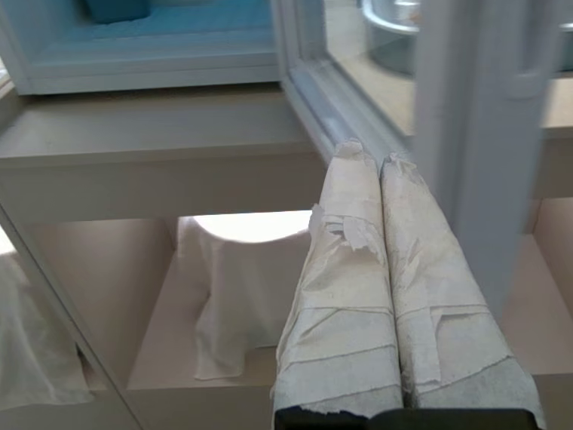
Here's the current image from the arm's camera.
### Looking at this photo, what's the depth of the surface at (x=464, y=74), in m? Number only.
0.192

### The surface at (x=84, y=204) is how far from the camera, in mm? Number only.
603

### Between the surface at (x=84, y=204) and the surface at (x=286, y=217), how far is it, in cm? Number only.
30.5

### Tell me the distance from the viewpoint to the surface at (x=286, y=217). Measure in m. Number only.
0.792

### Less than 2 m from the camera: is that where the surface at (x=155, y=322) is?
yes

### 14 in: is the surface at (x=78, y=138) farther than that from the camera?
yes

